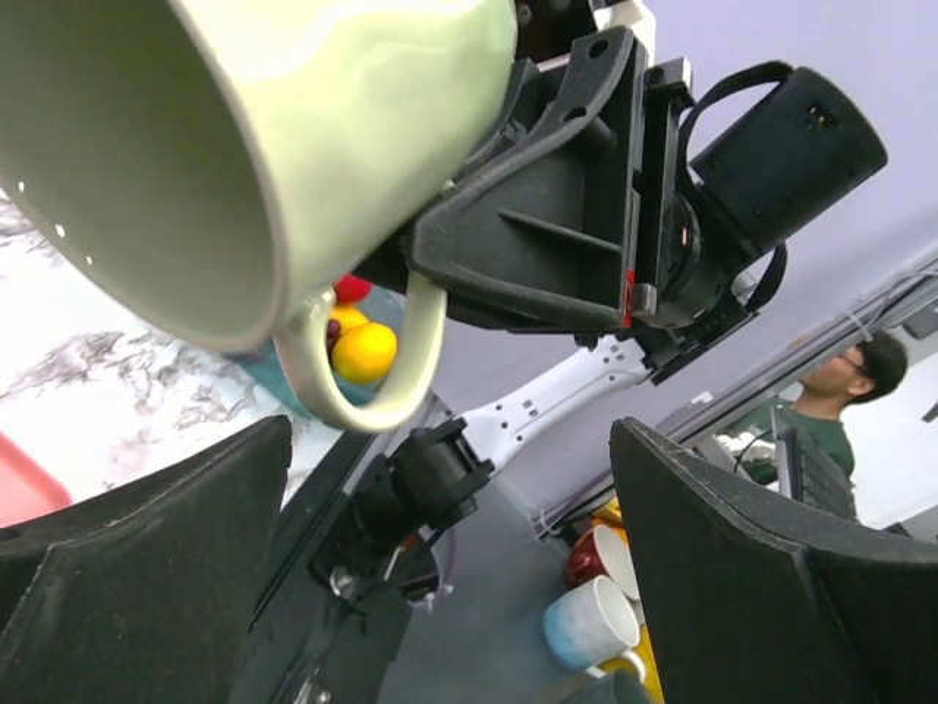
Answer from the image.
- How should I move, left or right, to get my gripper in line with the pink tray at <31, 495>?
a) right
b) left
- b
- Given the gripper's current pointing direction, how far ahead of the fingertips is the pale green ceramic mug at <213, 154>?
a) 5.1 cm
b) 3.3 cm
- b
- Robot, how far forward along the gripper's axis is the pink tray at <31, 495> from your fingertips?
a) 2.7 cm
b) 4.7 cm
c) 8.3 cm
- c
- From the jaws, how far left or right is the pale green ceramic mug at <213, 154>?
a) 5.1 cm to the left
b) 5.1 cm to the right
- a
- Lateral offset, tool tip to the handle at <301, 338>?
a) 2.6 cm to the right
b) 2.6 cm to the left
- b
